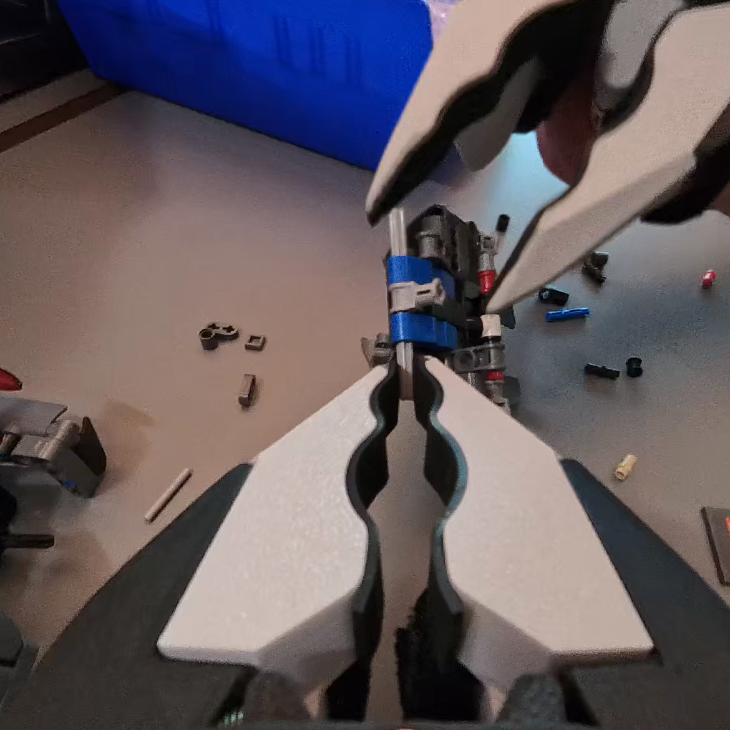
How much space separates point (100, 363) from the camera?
0.799 ft

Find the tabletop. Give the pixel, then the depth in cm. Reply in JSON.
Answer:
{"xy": [134, 233], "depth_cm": 30.5}

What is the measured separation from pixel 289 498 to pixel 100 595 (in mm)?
30

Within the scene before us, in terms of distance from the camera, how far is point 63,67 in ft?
1.363

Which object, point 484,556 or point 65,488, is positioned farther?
point 65,488

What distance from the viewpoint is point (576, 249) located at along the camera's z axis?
0.136m

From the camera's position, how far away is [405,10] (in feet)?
0.871

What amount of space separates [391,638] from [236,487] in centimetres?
11.2

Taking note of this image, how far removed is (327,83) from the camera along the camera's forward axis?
1.053 ft

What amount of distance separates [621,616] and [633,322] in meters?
0.245

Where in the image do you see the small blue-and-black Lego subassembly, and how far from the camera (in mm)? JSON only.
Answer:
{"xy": [442, 297], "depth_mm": 146}

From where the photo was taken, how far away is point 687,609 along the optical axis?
0.061 metres

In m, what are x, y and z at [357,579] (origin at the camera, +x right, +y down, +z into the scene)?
(-0.001, 0.031, 0.070)

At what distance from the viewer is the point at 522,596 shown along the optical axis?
65 millimetres

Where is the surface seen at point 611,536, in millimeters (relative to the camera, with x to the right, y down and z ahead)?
(39, 27, 73)

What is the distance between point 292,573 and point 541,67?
17.5 centimetres

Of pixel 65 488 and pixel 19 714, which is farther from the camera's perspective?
pixel 65 488

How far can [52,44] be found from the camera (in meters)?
0.405
